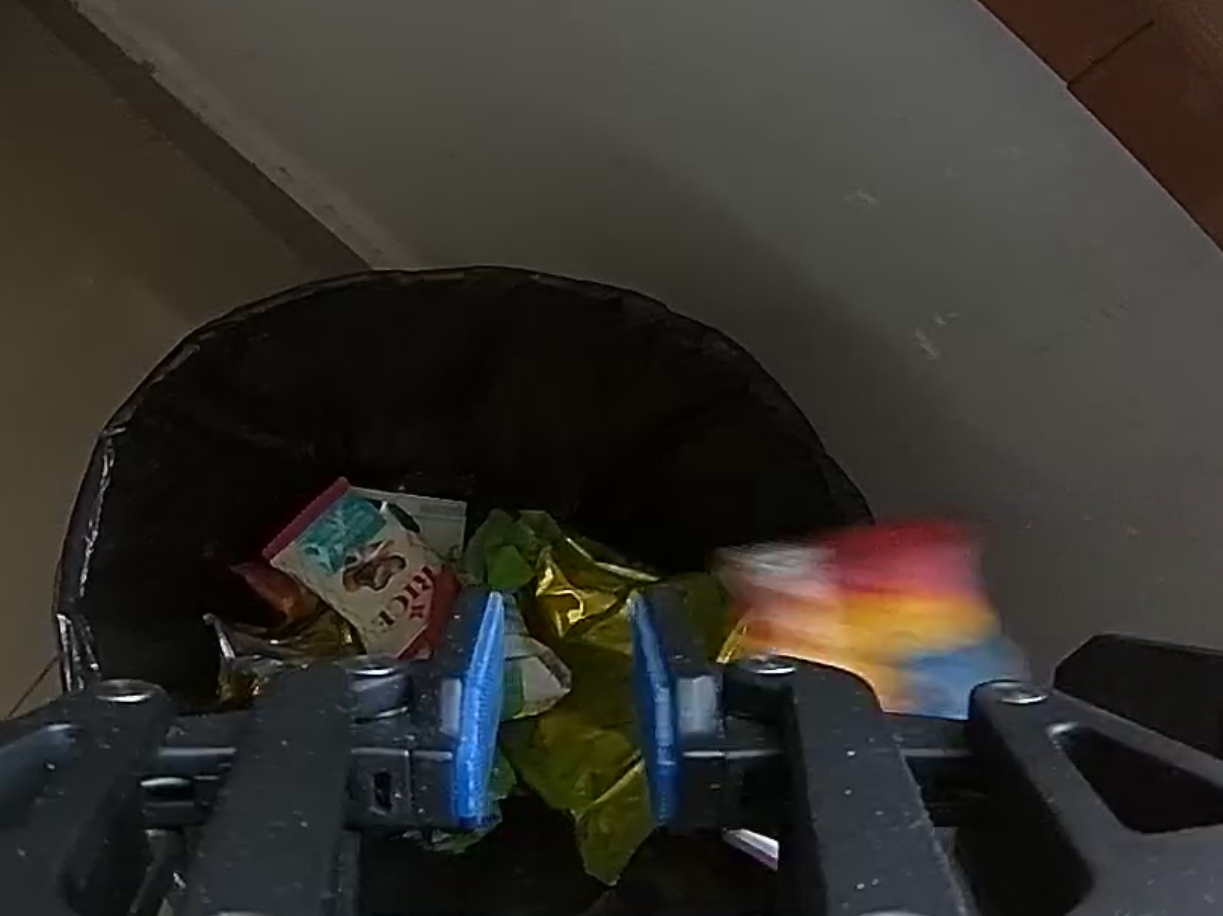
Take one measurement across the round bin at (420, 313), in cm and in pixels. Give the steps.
True size ≈ 24.0 cm
Opposite edges: (66, 544), (752, 358)
Size in the image = √((752 − 66)² + (544 − 358)²) = 711 px
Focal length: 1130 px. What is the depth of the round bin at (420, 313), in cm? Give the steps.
Distance = focal length × true size ÷ size in the image = 1130 × 24.0 ÷ 711 = 38.1 cm
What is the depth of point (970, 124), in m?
0.295
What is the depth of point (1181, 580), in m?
0.400
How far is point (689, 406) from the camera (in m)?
0.417
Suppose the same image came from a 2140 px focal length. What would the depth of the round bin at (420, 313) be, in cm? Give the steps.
Distance = focal length × true size ÷ size in the image = 2140 × 24.0 ÷ 711 = 72.2 cm
